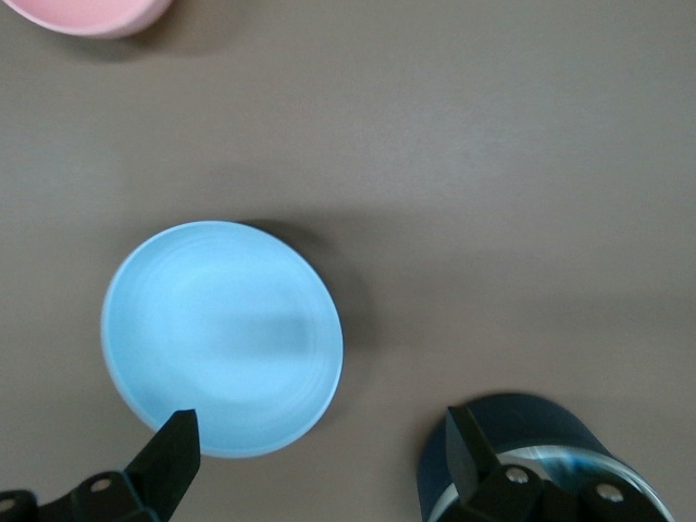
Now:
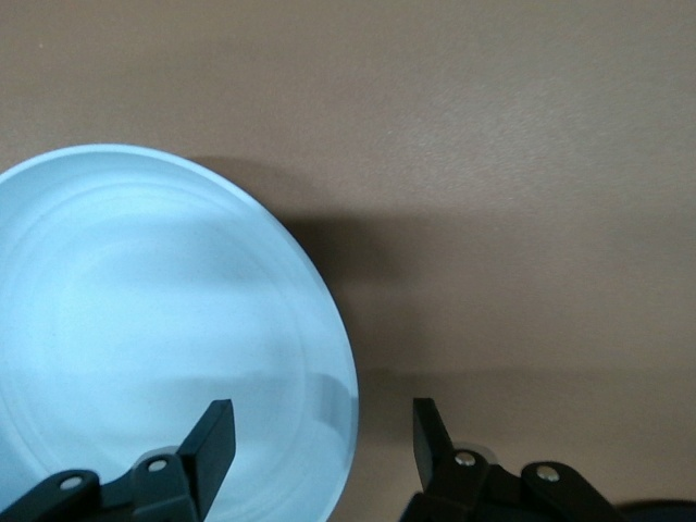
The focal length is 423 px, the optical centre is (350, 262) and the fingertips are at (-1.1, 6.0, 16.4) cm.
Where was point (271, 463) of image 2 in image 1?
[297, 378]
